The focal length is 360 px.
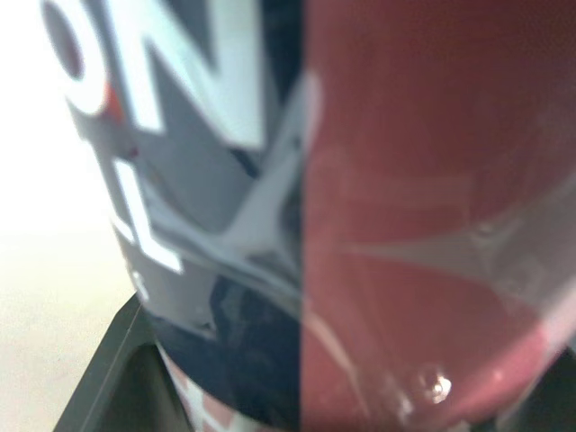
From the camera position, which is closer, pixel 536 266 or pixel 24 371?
pixel 536 266

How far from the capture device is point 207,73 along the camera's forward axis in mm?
42

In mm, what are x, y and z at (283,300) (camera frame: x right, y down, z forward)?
(-1, 12, 51)

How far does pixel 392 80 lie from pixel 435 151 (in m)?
0.010

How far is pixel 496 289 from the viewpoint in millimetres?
58

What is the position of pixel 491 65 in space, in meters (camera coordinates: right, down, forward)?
(0.026, -0.019, 0.045)

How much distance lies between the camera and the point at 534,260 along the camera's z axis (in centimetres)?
5.8

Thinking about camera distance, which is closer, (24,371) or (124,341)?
(124,341)

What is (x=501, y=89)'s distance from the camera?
1.76 inches

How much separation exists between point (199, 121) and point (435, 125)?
0.096ft

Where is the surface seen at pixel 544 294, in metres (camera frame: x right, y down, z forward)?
(0.044, 0.014, 0.061)

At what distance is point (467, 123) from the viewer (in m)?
0.044

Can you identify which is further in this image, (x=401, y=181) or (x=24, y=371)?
(x=24, y=371)

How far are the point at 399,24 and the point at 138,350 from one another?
0.211 feet

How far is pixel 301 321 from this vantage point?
52mm

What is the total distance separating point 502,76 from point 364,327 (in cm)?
3.8

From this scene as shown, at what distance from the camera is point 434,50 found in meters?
0.040

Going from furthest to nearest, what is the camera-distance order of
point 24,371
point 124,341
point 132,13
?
point 24,371 > point 124,341 > point 132,13

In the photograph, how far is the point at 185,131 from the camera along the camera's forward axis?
46mm

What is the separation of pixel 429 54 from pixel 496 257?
0.116 ft

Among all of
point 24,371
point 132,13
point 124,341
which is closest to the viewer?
point 132,13

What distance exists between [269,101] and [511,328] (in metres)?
0.055

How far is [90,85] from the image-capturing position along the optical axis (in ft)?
0.154
